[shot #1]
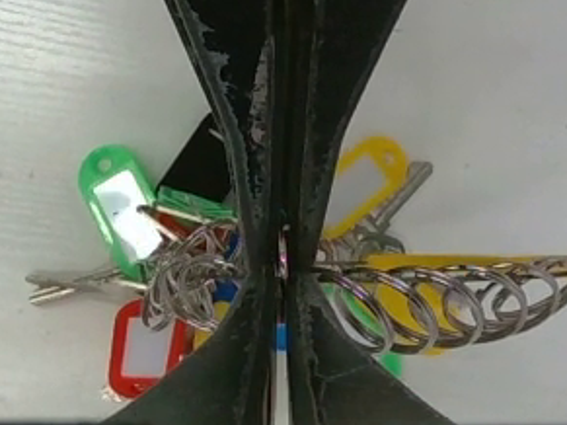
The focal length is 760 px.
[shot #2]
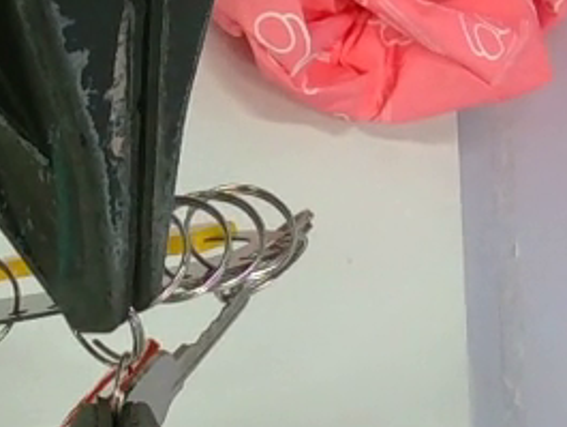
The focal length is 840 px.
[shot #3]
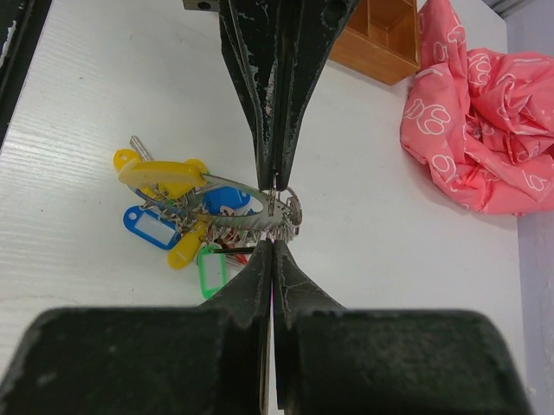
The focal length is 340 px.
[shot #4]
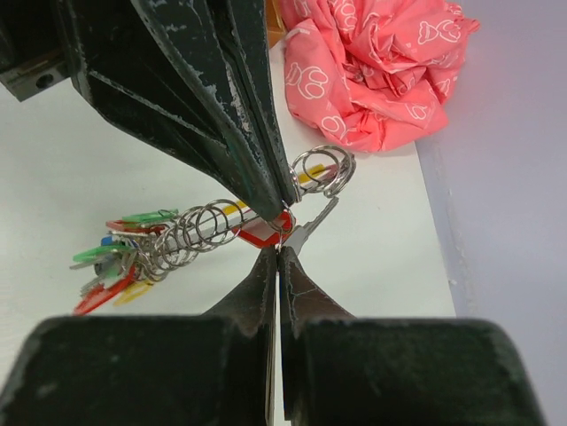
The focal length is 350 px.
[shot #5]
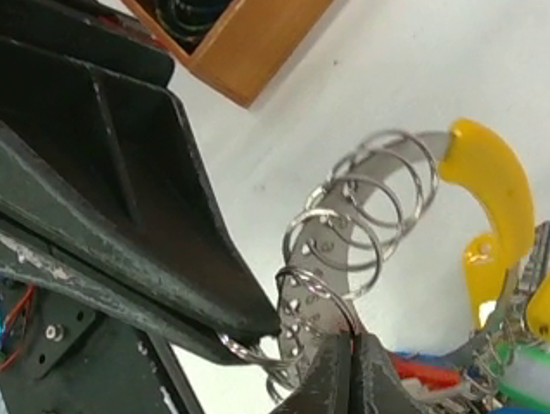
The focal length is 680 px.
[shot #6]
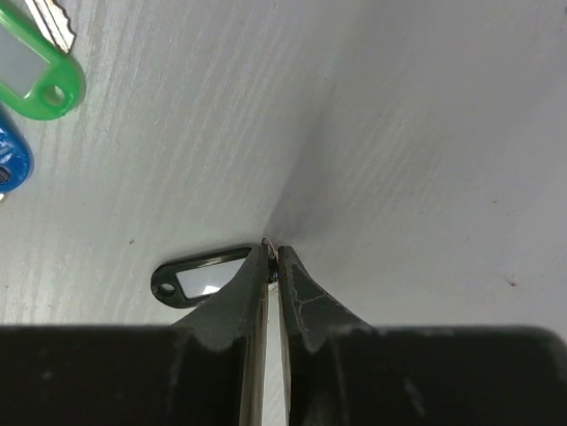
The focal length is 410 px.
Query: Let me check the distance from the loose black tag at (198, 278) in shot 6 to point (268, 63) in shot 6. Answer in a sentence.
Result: The real-world distance between the loose black tag at (198, 278) in shot 6 and point (268, 63) in shot 6 is approximately 0.085 m.
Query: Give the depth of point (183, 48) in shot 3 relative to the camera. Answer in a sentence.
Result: From the lens, point (183, 48) in shot 3 is about 0.313 m away.
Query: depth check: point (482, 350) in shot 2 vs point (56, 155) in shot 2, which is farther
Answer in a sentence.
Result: Of point (482, 350) in shot 2 and point (56, 155) in shot 2, the more remote from the camera is point (482, 350) in shot 2.
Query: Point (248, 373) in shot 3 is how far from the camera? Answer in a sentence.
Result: Relative to the camera, point (248, 373) in shot 3 sits at a depth of 0.056 m.
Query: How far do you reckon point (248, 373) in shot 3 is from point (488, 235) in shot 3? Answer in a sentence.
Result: From point (248, 373) in shot 3 to point (488, 235) in shot 3 it is 0.574 m.
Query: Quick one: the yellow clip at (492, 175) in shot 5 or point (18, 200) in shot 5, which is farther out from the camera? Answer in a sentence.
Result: Of point (18, 200) in shot 5 and the yellow clip at (492, 175) in shot 5, the camera is farther from the yellow clip at (492, 175) in shot 5.
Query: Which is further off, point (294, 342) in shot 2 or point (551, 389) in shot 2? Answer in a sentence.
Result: Between point (294, 342) in shot 2 and point (551, 389) in shot 2, the more distant from the lens is point (551, 389) in shot 2.
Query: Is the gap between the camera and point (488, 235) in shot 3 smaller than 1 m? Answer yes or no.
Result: Yes.
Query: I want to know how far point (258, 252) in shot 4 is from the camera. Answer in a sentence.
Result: The camera is separated from point (258, 252) in shot 4 by 0.391 m.
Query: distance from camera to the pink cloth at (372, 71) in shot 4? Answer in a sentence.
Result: Relative to the camera, the pink cloth at (372, 71) in shot 4 sits at a depth of 0.512 m.
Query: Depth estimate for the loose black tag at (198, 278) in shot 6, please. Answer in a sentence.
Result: The camera's distance to the loose black tag at (198, 278) in shot 6 comes out to 0.160 m.
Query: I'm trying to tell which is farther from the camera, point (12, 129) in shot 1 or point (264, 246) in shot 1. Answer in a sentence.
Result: Between point (12, 129) in shot 1 and point (264, 246) in shot 1, the object deeper in the scene is point (12, 129) in shot 1.
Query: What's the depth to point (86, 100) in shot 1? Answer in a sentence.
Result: In camera coordinates, point (86, 100) in shot 1 has a depth of 0.262 m.
